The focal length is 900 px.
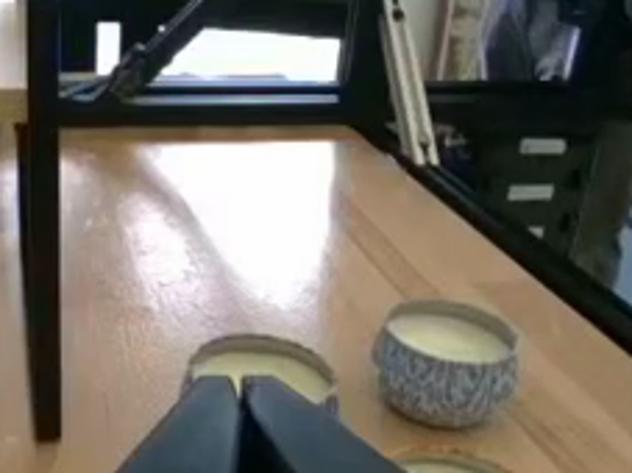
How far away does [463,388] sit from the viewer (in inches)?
15.23

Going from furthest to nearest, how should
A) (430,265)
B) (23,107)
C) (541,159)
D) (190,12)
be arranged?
(541,159), (190,12), (430,265), (23,107)

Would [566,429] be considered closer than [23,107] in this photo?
No

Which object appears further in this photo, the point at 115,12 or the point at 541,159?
the point at 115,12

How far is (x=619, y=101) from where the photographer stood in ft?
2.986

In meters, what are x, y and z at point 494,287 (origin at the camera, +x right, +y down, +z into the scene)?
(0.098, 0.030, 0.544)

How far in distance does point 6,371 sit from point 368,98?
49.2 centimetres

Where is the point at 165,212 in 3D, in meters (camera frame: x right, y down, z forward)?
(-0.099, -0.015, 0.583)

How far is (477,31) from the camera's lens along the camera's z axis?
0.940 m

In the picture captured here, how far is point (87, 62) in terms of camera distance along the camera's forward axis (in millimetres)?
1083

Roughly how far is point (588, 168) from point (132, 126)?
43.3 centimetres

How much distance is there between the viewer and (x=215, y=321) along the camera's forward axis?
0.462 meters

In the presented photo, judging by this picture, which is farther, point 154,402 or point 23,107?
point 154,402

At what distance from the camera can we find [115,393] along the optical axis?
15.30 inches

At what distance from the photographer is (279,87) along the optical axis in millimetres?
826

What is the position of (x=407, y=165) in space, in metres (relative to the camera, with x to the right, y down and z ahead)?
(0.068, -0.055, 0.733)

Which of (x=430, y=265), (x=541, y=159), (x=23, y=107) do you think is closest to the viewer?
(x=23, y=107)

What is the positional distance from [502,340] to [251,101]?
1.394ft

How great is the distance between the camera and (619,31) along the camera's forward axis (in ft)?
2.933

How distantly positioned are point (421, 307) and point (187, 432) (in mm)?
348

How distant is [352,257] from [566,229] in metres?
0.428

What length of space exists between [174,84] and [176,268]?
0.324 m

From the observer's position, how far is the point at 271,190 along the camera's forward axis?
2.113 feet
